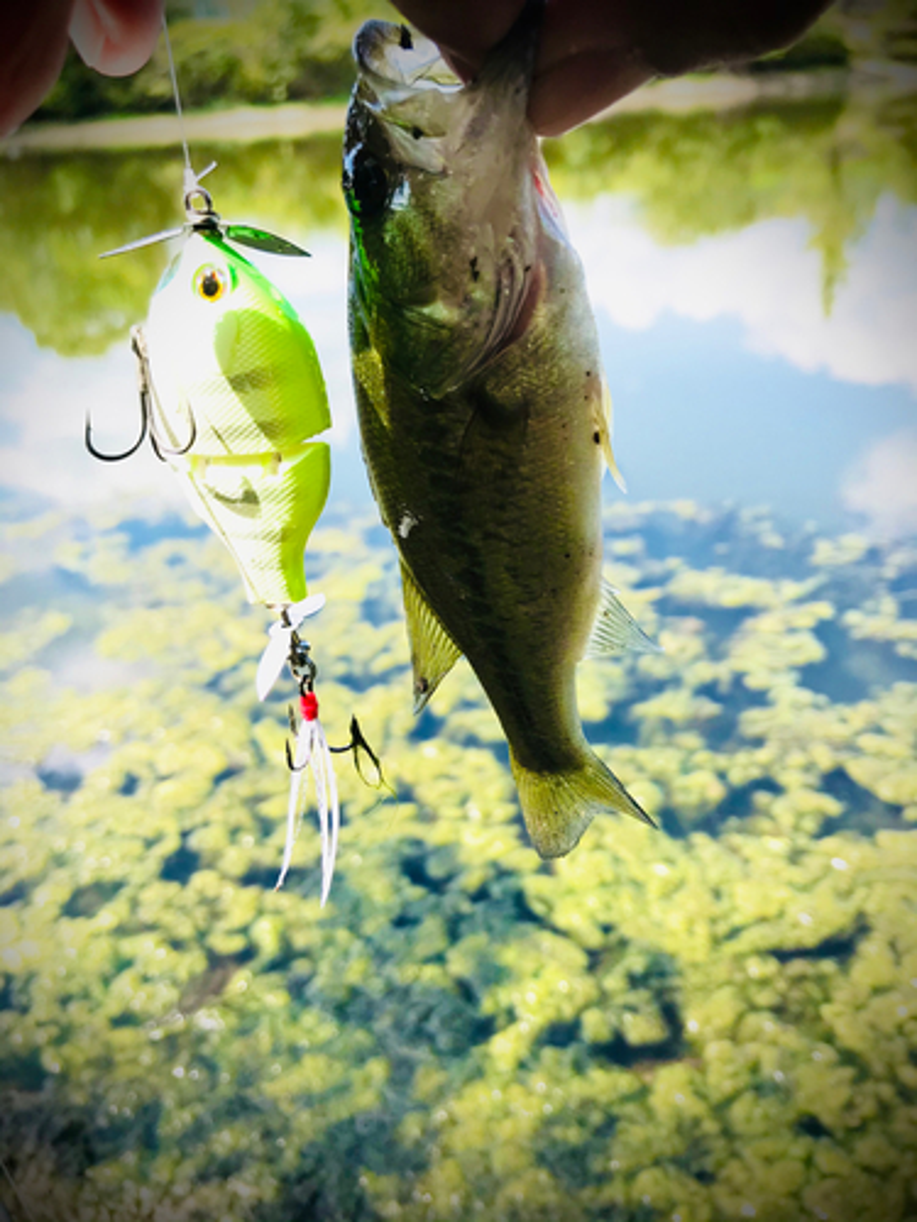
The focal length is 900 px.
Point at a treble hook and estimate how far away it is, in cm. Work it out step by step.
Location: (143, 411)
Opposite edges: (135, 453), (140, 328)
Size in pixels = √((140 − 135)² + (453 − 328)²) = 125 px
Actual size ≈ 2.6 cm
Distance = focal length × actual size ÷ size in pixels = 900 × 2.6 ÷ 125 = 18.7 cm
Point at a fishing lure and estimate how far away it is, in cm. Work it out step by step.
Location: (248, 450)
Opposite edges: (167, 32), (328, 890)
Size in pixels = √((328 − 167)² + (890 − 32)²) = 873 px
Actual size ≈ 18.2 cm
Distance = focal length × actual size ÷ size in pixels = 900 × 18.2 ÷ 873 = 18.8 cm
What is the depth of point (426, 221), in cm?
14.0
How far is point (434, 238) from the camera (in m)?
0.141
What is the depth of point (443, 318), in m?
0.143
